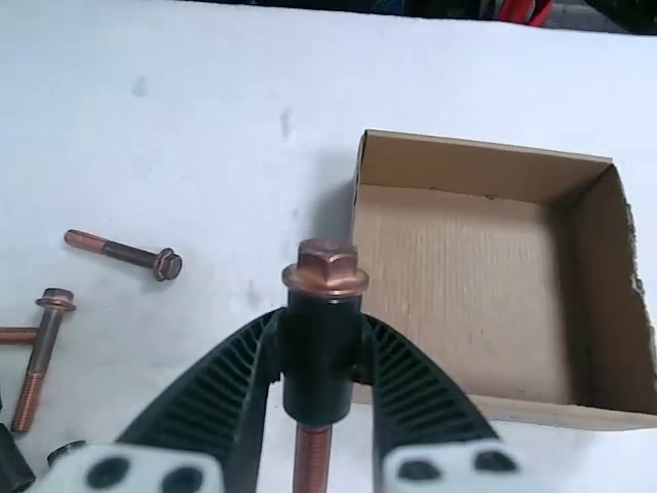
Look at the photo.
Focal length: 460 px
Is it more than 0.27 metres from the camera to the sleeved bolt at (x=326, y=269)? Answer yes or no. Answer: no
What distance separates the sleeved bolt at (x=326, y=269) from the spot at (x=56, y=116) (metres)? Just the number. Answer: 0.297
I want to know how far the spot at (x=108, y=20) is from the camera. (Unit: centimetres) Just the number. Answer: 36.4
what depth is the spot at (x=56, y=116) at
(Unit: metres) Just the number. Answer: 0.320
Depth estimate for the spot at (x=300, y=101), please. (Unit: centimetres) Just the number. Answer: 33.4
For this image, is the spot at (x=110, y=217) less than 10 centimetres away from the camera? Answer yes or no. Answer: no
